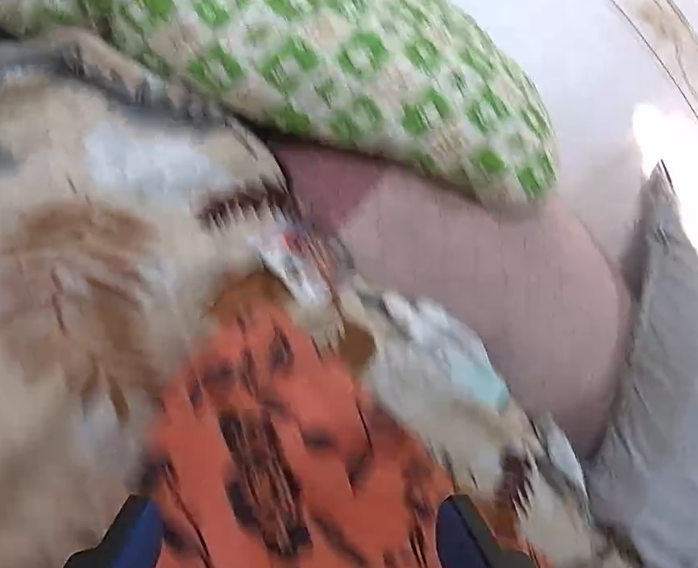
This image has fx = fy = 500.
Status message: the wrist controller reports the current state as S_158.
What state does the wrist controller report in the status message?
The wrist controller reports the state S_158.

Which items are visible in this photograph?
The photograph shows a multicoloured patterned fabric, a green-and-white pillow, a pinkish cushion, a grey cushion and the tips of a gripper.

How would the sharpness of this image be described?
Blurry, with apparent motion blur

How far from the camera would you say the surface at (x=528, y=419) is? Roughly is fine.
About 58 cm.

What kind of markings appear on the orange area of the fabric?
Dark, irregular markings

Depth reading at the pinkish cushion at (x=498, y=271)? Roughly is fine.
About 54 cm.

